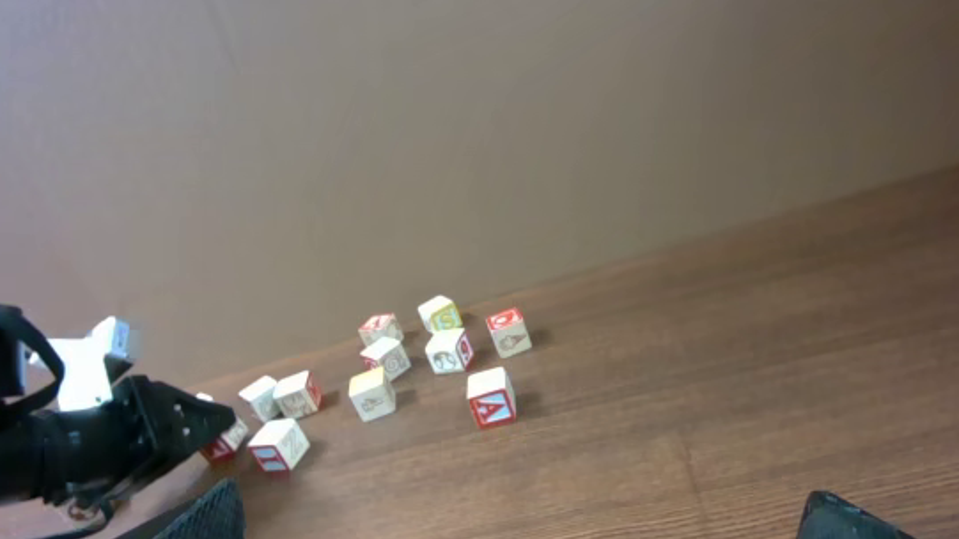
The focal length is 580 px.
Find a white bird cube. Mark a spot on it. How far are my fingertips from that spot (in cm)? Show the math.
Where the fingertips would meet: pixel (519, 517), depth: about 9.5 cm
White bird cube: pixel (371, 387), depth: about 47.7 cm
Ahead = object depth - fingertip depth = 47.7 - 9.5 = 38.2 cm
Right of the fingertips: about -12.4 cm
Down from the fingertips: about 3.2 cm
Distance = sqrt(ahead^2 + right^2 + down^2) = sqrt(38.2^2 + (-12.4)^2 + 3.2^2) = 40.3 cm
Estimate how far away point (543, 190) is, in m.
0.591
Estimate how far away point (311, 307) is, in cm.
64.4
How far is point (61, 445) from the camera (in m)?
0.358
